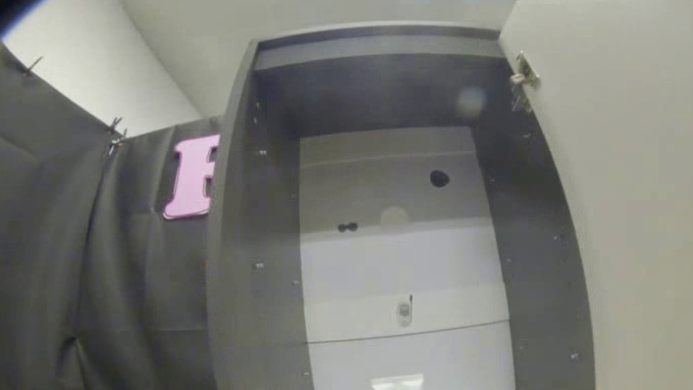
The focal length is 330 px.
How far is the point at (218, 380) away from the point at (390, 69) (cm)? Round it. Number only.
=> 52
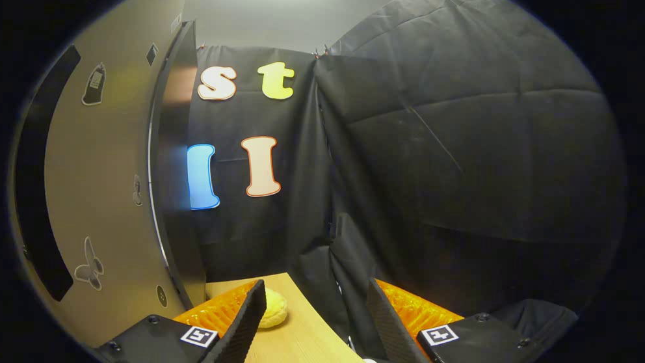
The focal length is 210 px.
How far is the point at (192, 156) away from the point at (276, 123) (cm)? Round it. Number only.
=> 43
